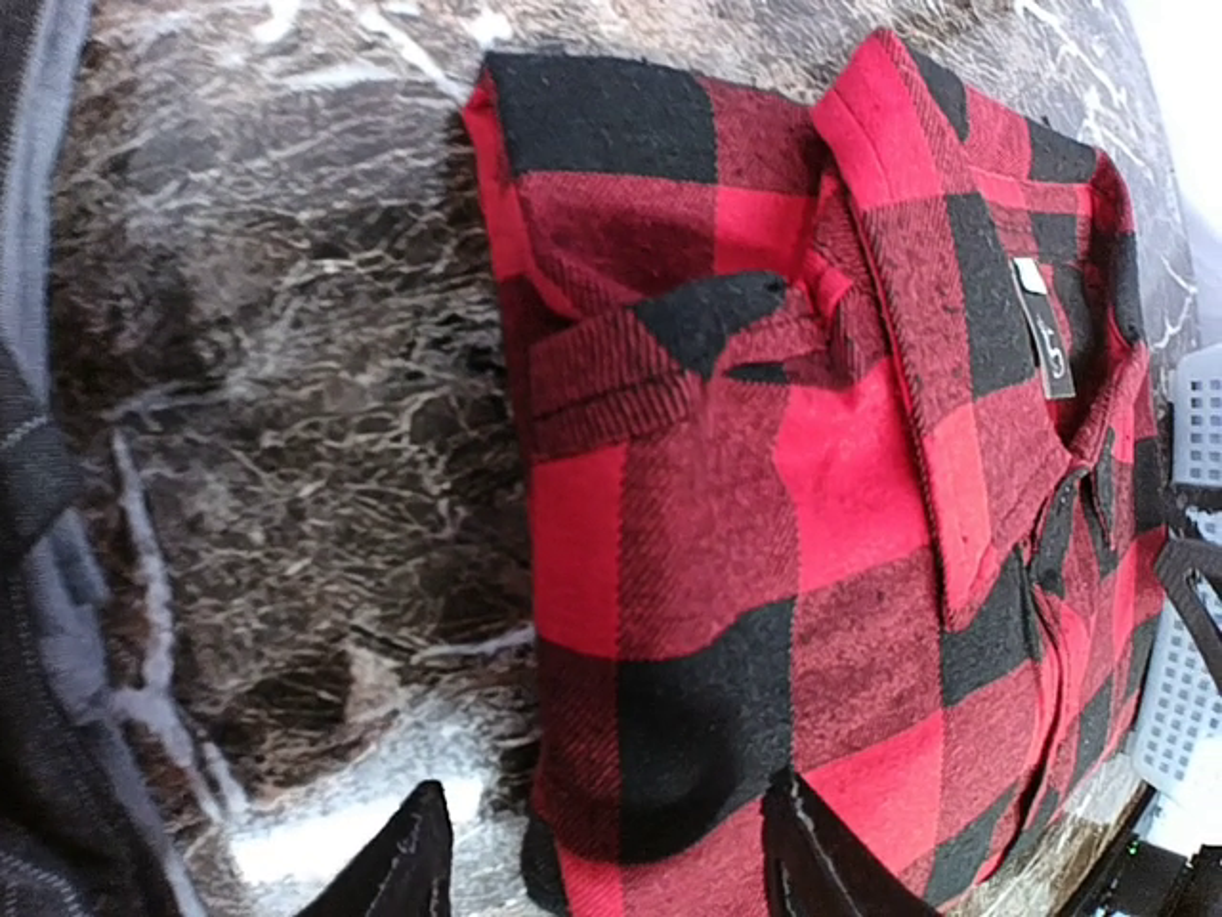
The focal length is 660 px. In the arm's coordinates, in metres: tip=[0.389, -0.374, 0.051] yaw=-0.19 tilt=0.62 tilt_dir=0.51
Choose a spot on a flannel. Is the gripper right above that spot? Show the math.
Flannel: pixel (833, 549)
Going straight down, the gripper lands at: (610, 808)
Offset right in the image ≈ 0.041 m
Offset up in the image ≈ 0.037 m
Image right, in the arm's axes = (cos(yaw), sin(yaw)) = (cos(-0.19), sin(-0.19)) = (0.982, -0.189)
Image up, in the arm's axes = (-sin(yaw), cos(yaw)) = (0.189, 0.982)
Move = offset right * image right + offset up * image up = 0.041 * (0.982, -0.189) + 0.037 * (0.189, 0.982) = (0.047, 0.029) m
New position = tip + move = (0.389, -0.374) + (0.047, 0.029) = (0.436, -0.345) m
Length of the move = sqrt(0.047^2 + 0.029^2) = 0.055 m
Lined up (within 0.02 m)? 0.055 >= 0.02, so no
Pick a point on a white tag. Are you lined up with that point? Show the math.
White tag: pixel (1028, 272)
Going straight down, the gripper lands at: (610, 808)
Offset right in the image ≈ 0.121 m
Offset up in the image ≈ 0.098 m
Image right, in the arm's axes = (cos(yaw), sin(yaw)) = (cos(-0.19), sin(-0.19)) = (0.982, -0.189)
Image up, in the arm's axes = (-sin(yaw), cos(yaw)) = (0.189, 0.982)
Move = offset right * image right + offset up * image up = 0.121 * (0.982, -0.189) + 0.098 * (0.189, 0.982) = (0.137, 0.073) m
New position = tip + move = (0.389, -0.374) + (0.137, 0.073) = (0.526, -0.301) m
Length of the move = sqrt(0.137^2 + 0.073^2) = 0.155 m
Lined up (within 0.02 m)? 0.155 >= 0.02, so no
